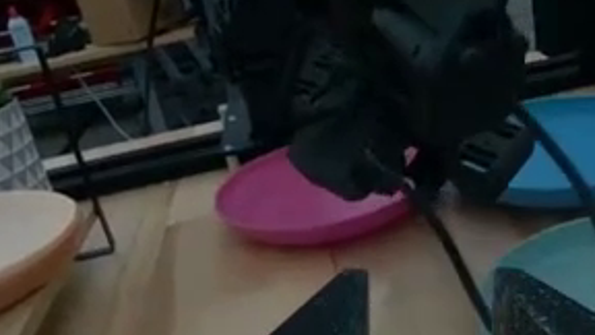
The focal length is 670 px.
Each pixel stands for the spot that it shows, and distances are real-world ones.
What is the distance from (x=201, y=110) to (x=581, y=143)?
9.101 ft

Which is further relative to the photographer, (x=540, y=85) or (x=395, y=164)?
(x=540, y=85)

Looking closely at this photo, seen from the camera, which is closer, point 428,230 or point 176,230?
point 428,230

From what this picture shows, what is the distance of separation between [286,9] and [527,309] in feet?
1.940

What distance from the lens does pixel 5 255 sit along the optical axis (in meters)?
0.496

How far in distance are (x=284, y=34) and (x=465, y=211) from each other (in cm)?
26.4

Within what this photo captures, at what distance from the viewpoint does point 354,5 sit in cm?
34.0

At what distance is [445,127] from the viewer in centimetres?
32.5

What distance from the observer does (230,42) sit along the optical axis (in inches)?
25.83

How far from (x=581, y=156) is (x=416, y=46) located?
0.989ft

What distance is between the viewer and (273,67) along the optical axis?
2.238ft

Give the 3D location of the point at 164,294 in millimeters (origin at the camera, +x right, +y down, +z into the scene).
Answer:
(-96, 93, 503)

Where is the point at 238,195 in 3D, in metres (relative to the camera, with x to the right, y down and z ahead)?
(-0.050, 0.025, 0.604)

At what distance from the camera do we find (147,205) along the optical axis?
681 mm

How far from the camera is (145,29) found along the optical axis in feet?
9.012

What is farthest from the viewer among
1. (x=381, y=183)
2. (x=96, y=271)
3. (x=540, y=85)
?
(x=540, y=85)

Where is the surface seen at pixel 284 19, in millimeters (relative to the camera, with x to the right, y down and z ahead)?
(-11, -142, 655)

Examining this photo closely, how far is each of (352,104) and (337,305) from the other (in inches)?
12.59

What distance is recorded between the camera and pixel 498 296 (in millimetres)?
97

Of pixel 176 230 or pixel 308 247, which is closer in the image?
pixel 308 247

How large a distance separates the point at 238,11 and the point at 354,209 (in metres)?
0.224

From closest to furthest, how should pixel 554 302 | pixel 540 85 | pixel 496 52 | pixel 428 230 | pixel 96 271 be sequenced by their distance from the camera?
pixel 554 302, pixel 496 52, pixel 428 230, pixel 96 271, pixel 540 85

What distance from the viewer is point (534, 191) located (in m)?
0.470
